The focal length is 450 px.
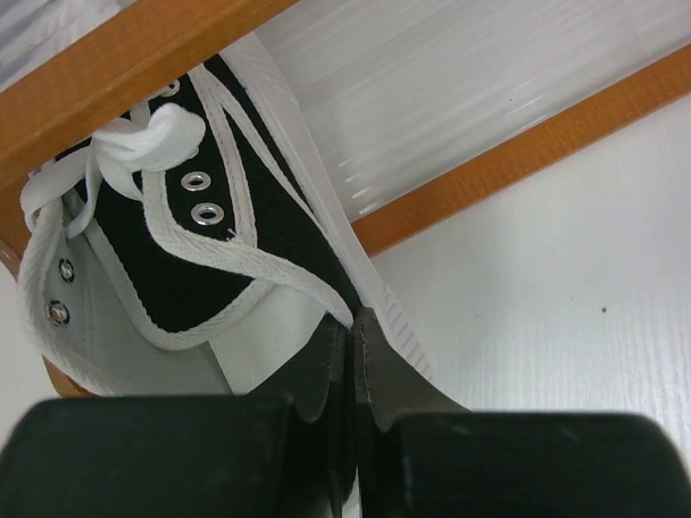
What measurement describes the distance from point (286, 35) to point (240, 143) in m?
0.141

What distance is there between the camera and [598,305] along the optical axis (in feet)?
0.720

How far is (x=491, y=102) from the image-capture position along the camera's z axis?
0.236 m

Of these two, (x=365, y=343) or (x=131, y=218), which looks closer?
(x=365, y=343)

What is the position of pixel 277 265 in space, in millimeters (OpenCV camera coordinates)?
(-20, 2, 134)

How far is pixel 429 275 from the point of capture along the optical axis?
0.240 metres

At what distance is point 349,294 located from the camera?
151 millimetres

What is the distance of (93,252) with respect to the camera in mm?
157

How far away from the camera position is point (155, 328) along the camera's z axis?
0.159 metres

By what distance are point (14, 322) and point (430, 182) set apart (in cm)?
28.9

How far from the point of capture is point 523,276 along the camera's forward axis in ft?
0.751

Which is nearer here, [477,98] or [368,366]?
[368,366]

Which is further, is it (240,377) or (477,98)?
(477,98)

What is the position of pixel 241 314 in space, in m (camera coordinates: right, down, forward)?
(-0.038, 0.020, 0.163)

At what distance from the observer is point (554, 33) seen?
0.765 feet

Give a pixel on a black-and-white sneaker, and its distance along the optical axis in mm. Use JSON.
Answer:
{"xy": [205, 251], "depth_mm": 133}

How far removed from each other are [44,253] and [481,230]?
19.3cm

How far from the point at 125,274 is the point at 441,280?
15.3cm
